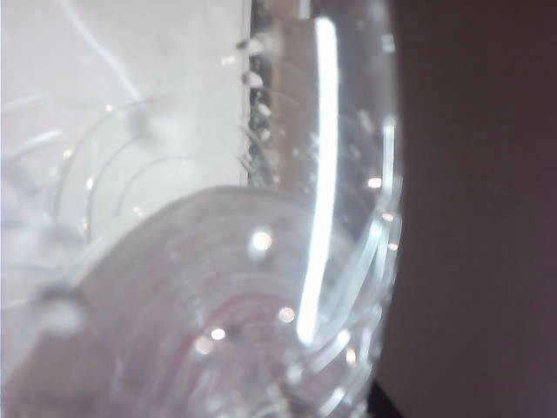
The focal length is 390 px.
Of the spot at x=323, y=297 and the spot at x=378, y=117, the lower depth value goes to the spot at x=323, y=297.
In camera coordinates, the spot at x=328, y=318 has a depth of 398 millimeters.
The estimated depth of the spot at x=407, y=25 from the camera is 424 millimeters.
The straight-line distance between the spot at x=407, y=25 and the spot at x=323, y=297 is 301 millimeters.
